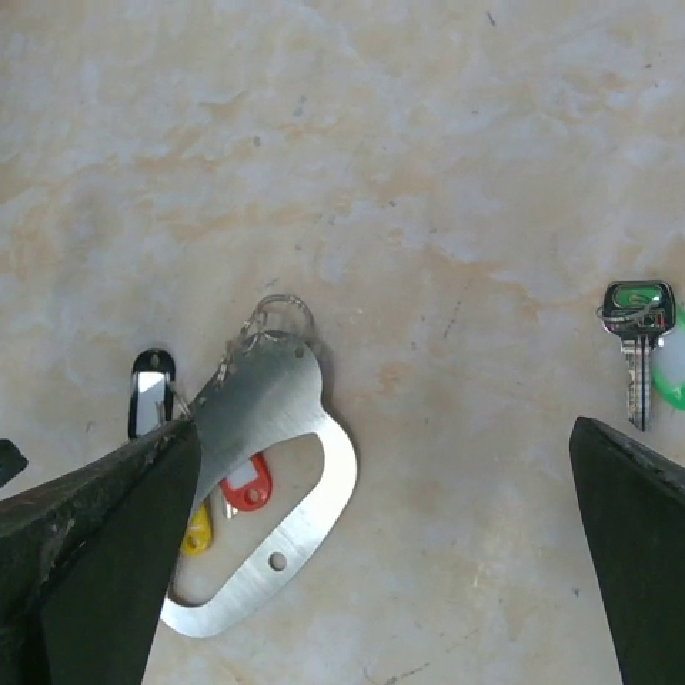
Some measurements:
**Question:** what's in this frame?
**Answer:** A wrist-camera view of dark gripper jaws over a marbled beige surface, with a metal key holder carrying colored tags on the left and a separate key with a green tag on the right.

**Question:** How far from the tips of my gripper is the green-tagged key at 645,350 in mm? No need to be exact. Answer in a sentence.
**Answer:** I'd put it at 115 mm.

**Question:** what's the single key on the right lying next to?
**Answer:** It's next to a round tag with a green rim.

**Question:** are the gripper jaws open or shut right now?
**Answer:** open

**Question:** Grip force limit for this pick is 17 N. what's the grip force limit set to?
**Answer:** 17 N

